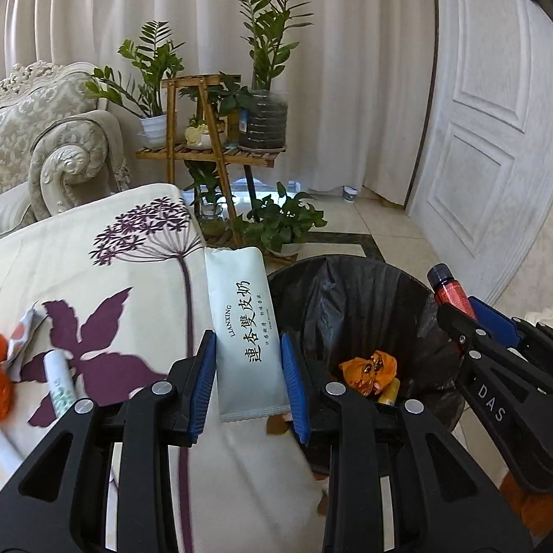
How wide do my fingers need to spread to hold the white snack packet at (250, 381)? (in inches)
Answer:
1.1
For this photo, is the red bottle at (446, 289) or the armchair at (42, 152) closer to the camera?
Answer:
red bottle
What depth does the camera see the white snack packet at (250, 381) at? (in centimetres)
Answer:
10.8
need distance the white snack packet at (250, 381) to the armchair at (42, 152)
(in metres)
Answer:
0.951
